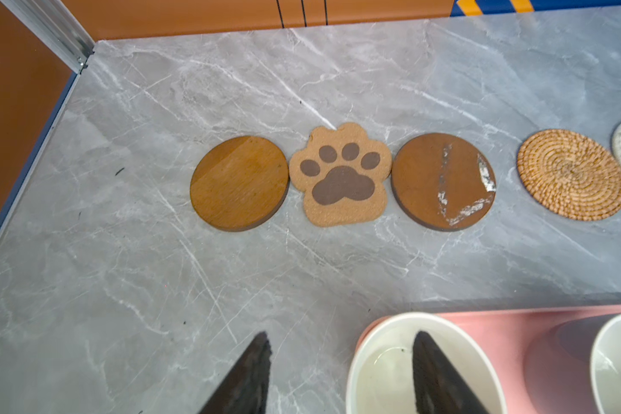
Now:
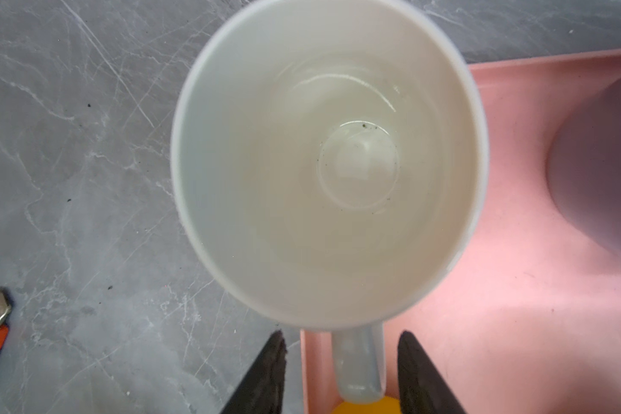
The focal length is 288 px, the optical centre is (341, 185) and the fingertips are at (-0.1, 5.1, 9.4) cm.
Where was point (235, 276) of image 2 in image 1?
out of view
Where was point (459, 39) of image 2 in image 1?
[452, 291]
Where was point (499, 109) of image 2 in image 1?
[487, 339]
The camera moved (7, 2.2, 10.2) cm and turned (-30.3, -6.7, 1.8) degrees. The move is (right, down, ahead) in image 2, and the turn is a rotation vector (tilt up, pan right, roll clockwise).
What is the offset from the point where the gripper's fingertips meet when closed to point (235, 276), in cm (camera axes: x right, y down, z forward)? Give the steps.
In image 1: out of view, so can't triangulate
Estimated depth ≈ 7.9 cm
Right of the camera ≈ -2.9 cm
Down from the camera ≈ 2.3 cm
Offset = (right, down, depth) − fingertips = (-2.9, 2.3, 7.9) − (-0.1, 5.1, 9.4) = (-2.8, -2.8, -1.5) cm
If I closed now, would that point be between the fingertips? no
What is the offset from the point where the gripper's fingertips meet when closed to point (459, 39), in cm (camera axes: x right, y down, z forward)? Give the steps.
In image 1: (452, 291)
Lens distortion: small, but non-square pixels can throw off triangulation
Estimated depth ≈ 16.3 cm
Right of the camera ≈ 6.7 cm
Down from the camera ≈ -7.8 cm
Offset = (right, down, depth) − fingertips = (6.7, -7.8, 16.3) − (-0.1, 5.1, 9.4) = (6.8, -12.9, 6.9) cm
If I closed now, would that point be between the fingertips? no
